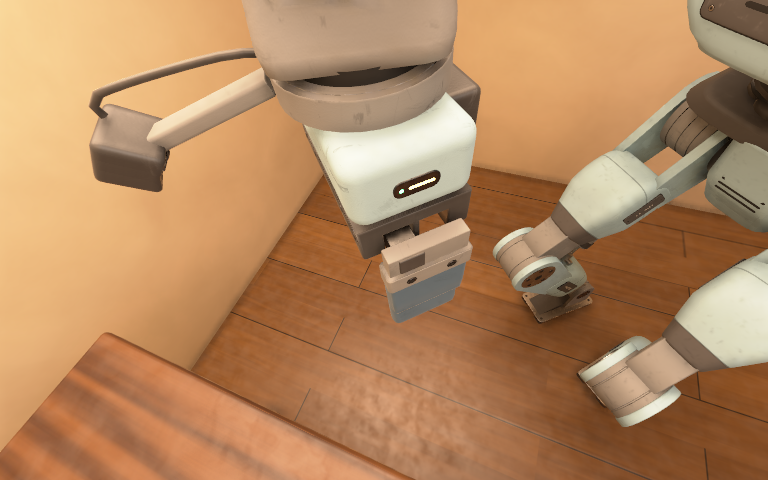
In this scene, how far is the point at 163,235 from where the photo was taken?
1017 millimetres

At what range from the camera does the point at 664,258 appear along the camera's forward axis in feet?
4.44

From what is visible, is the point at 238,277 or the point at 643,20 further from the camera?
the point at 238,277

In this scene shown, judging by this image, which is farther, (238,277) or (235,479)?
(238,277)

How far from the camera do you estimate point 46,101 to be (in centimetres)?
68.9

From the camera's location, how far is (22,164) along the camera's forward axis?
680 millimetres

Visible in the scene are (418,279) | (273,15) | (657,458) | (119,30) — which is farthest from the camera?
(657,458)

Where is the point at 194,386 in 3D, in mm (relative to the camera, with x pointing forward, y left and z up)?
(505, 285, -220)

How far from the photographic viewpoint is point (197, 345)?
4.165ft

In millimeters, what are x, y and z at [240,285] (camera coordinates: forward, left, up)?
(1412, 604, -191)

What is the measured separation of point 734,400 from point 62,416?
1.69 metres

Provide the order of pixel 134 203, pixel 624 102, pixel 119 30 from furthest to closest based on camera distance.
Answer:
1. pixel 624 102
2. pixel 134 203
3. pixel 119 30

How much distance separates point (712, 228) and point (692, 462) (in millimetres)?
951

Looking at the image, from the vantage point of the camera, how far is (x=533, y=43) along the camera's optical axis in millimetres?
1201

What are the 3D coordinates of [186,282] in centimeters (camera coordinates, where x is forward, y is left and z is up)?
(114.4, 67.3, -14.5)

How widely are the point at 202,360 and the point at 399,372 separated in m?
0.76

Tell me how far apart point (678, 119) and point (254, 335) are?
4.659 feet

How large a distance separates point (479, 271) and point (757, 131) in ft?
3.11

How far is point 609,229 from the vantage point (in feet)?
2.47

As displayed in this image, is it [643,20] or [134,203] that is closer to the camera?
[134,203]

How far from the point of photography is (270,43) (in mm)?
101

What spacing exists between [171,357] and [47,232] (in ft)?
1.96

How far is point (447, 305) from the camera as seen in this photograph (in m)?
1.32
